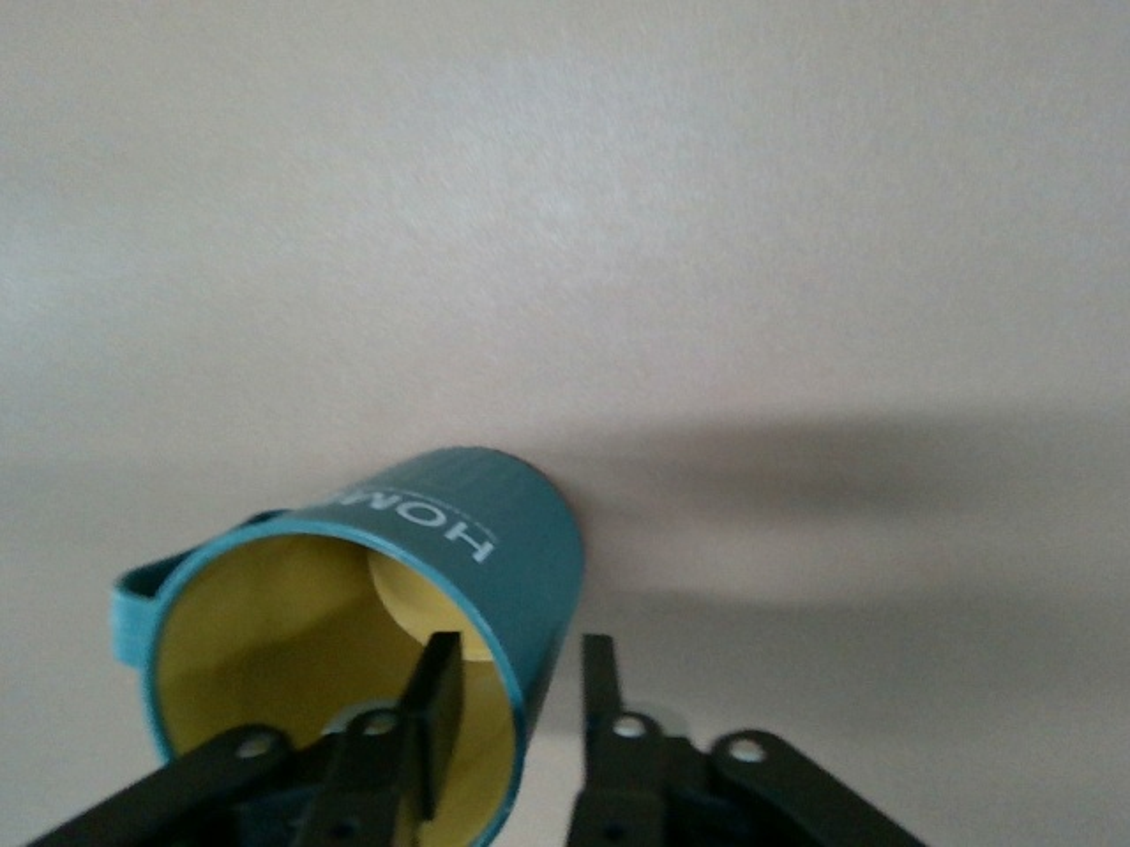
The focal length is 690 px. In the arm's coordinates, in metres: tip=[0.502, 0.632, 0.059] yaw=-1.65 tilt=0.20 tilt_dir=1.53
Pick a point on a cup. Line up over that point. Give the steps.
Cup: at (301, 616)
Going straight down, the gripper lands at: (524, 674)
Error right in the image ≈ -0.072 m
Error up in the image ≈ 0.001 m
Image right, in the arm's axes = (cos(yaw), sin(yaw)) = (cos(-1.65), sin(-1.65)) = (-0.079, -0.997)
Image up, in the arm's axes = (-sin(yaw), cos(yaw)) = (0.997, -0.079)
Move = error right × image right + error up × image up = -0.072 × (-0.079, -0.997) + 0.001 × (0.997, -0.079) = (0.007, 0.072) m
Goal = tip + move = (0.502, 0.632) + (0.007, 0.072) = (0.509, 0.704) m
Length of the move = √(0.007² + 0.072²) = 0.072 m
Already lined up (within 0.02 m)? 0.072 ≥ 0.02, so no
